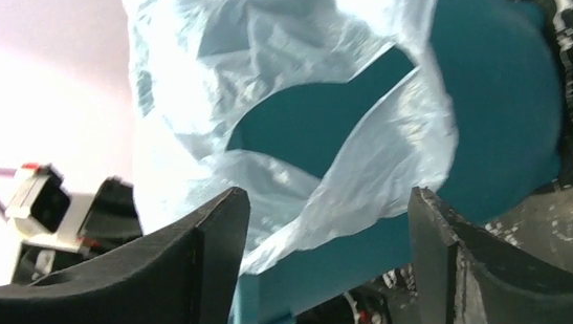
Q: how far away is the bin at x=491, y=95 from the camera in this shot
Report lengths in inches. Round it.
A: I'd say 10 inches.
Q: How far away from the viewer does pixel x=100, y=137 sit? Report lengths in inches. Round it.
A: About 36 inches from the camera.
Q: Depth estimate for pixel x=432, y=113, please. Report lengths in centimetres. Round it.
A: 14 centimetres or so.
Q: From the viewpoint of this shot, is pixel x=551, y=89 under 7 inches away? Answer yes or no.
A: No.
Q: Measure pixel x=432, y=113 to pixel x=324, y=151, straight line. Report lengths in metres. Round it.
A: About 0.06 metres.
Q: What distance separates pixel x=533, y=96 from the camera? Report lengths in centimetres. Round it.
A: Around 28 centimetres.
